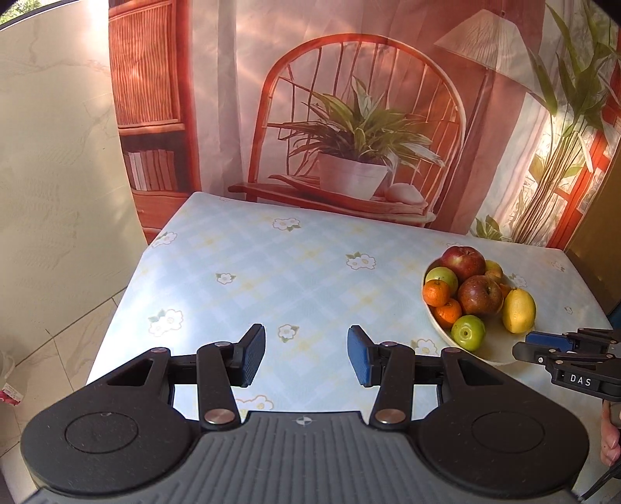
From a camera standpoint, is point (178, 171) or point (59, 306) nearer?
point (178, 171)

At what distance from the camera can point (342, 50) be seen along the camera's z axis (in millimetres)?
396

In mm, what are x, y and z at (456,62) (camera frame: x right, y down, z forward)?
(272, -360, 378)

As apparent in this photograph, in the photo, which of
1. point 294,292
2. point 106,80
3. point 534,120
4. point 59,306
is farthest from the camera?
point 59,306

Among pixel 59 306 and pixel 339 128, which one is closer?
pixel 339 128

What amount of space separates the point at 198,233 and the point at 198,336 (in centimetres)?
19.1

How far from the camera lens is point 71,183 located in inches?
23.99

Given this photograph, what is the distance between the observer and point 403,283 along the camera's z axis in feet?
1.315

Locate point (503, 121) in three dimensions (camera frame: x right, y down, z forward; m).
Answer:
(0.407, -0.290, 0.440)

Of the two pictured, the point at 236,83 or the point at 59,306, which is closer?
the point at 236,83

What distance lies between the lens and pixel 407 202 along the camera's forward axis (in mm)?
595

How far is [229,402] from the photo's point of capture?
0.066 m

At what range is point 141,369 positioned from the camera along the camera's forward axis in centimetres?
8.0

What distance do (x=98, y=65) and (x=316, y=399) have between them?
877mm

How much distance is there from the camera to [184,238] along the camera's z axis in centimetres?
42.7

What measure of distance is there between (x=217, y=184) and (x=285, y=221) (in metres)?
0.225

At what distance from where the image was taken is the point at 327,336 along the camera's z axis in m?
0.327

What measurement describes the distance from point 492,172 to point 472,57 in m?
0.265

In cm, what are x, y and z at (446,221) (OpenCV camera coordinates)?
(33.9, -9.8, 63.5)

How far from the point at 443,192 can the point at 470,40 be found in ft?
1.116

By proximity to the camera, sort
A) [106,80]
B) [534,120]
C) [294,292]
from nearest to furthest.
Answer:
[294,292], [534,120], [106,80]

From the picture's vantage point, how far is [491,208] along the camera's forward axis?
1.959ft

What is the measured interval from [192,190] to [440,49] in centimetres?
58.5
